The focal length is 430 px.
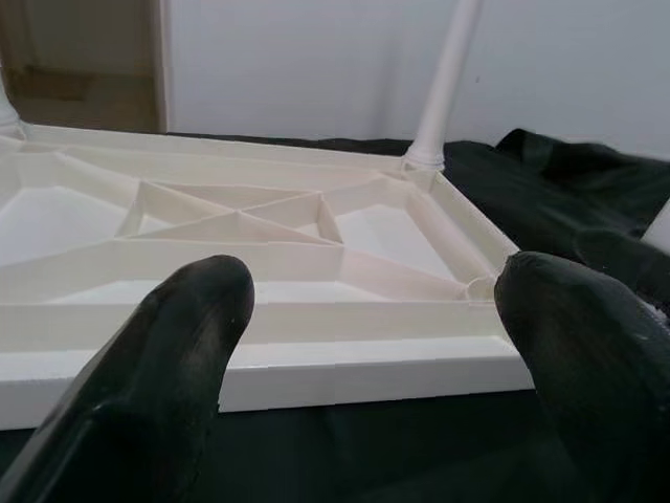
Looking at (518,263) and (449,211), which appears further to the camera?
(449,211)

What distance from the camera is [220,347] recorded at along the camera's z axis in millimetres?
83

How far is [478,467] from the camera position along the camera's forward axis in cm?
23.7

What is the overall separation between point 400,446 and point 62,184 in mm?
345

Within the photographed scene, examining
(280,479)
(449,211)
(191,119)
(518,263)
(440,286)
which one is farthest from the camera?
(191,119)

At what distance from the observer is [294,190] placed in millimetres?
406

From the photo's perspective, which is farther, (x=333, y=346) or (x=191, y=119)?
(x=191, y=119)

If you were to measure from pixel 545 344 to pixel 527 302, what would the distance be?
0.01m

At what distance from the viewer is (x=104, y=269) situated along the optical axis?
0.27m

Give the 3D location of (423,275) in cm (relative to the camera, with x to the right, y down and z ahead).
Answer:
(6.1, 1.8, 31.9)

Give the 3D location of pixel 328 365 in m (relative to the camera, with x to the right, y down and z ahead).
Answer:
(-0.007, 0.063, 0.235)

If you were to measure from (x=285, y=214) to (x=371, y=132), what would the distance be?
424 millimetres

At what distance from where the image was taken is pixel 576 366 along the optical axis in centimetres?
7.2

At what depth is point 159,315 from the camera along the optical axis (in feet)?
0.23

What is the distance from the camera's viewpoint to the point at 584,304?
7.2cm

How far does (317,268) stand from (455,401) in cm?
13.1

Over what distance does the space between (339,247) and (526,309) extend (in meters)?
0.23

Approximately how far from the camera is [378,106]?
736mm

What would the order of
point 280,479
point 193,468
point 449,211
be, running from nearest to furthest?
point 193,468, point 280,479, point 449,211

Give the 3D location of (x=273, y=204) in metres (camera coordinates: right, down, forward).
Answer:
(-0.058, -0.039, 0.371)

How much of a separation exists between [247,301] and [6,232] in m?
0.30

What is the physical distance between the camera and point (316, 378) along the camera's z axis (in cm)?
23.6

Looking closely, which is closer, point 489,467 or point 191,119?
point 489,467
